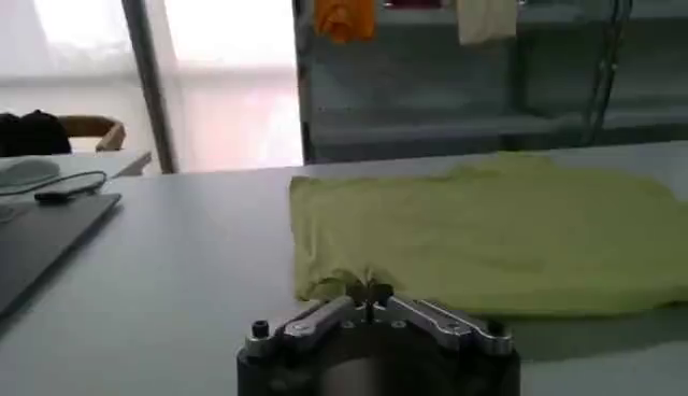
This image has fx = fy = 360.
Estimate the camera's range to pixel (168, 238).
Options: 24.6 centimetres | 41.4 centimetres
41.4 centimetres
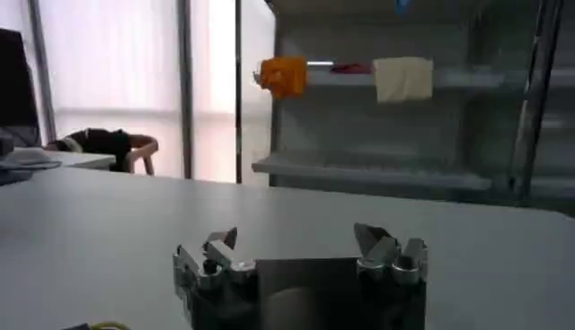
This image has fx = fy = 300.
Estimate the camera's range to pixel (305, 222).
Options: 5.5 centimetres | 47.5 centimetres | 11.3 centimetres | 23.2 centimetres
47.5 centimetres
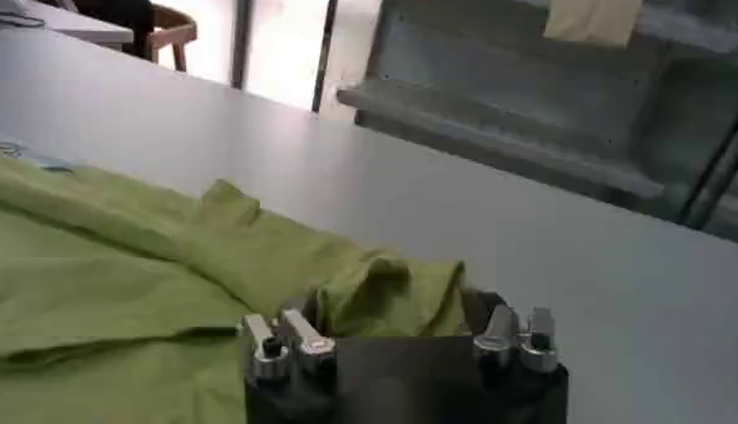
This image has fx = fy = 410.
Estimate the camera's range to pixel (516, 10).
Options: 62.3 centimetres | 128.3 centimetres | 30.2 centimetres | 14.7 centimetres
128.3 centimetres
